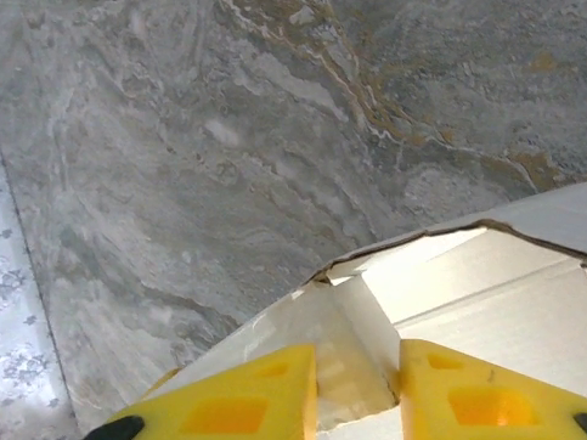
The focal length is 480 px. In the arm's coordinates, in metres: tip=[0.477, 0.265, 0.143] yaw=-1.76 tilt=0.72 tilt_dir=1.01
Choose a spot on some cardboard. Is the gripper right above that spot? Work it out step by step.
Cardboard: at (537, 285)
Where the gripper would land: (359, 365)
Error right in the image ~ -0.001 m
Error up in the image ~ -0.023 m (measured parallel to the ground, though from here the point appears above the landing spot)
Image right, in the arm's axes = (cos(yaw), sin(yaw)) = (cos(-1.76), sin(-1.76)) = (-0.188, -0.982)
Image up, in the arm's axes = (-sin(yaw), cos(yaw)) = (0.982, -0.188)
Move = error right * image right + error up * image up = -0.001 * (-0.188, -0.982) + (-0.023) * (0.982, -0.188) = (-0.022, 0.005) m
Goal = tip + move = (0.477, 0.265) + (-0.022, 0.005) = (0.455, 0.270) m
Length of the move = sqrt((-0.022)**2 + 0.005**2) = 0.023 m
Lined up (within 0.02 m)? 0.023 >= 0.02, so no
